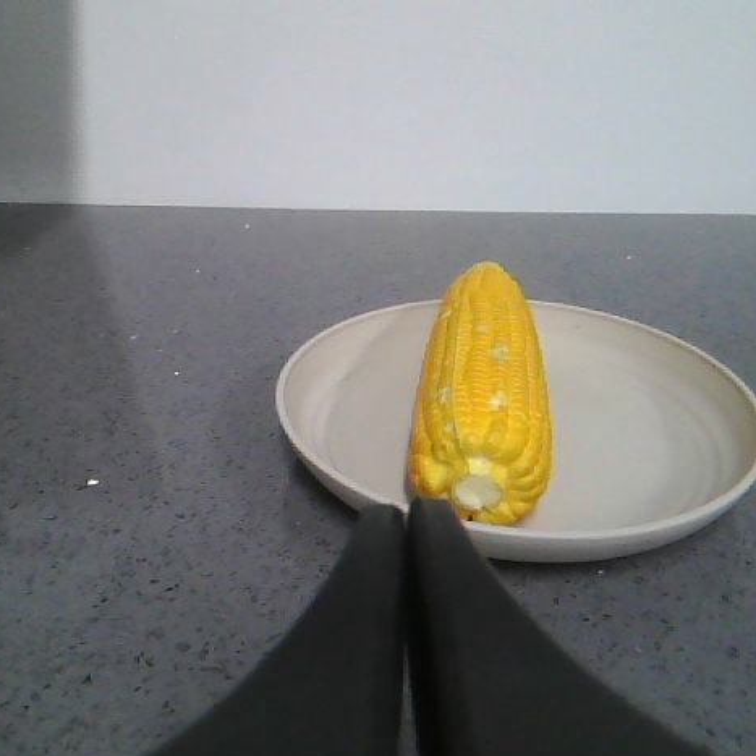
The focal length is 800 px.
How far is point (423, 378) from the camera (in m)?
0.32
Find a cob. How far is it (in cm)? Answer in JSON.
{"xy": [479, 441], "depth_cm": 26.5}
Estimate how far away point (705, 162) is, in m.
0.66
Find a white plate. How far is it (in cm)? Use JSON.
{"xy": [659, 429], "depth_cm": 33.8}
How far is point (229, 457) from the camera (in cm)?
32.5
